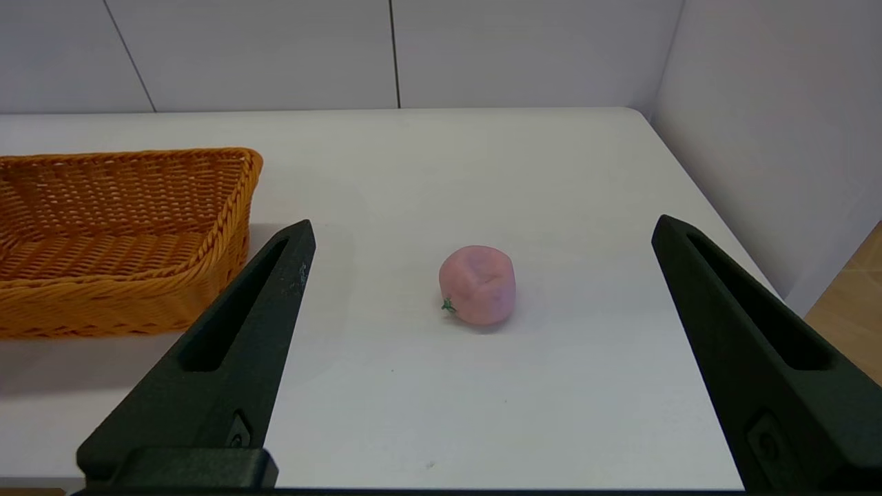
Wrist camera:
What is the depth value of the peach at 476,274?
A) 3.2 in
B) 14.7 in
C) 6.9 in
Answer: B) 14.7 in
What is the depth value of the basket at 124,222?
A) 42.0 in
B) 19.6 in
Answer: B) 19.6 in
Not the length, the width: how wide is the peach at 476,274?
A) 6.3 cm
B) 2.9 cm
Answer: A) 6.3 cm
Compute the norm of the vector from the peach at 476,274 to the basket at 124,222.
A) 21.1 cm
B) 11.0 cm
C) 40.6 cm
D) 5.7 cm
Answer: C) 40.6 cm
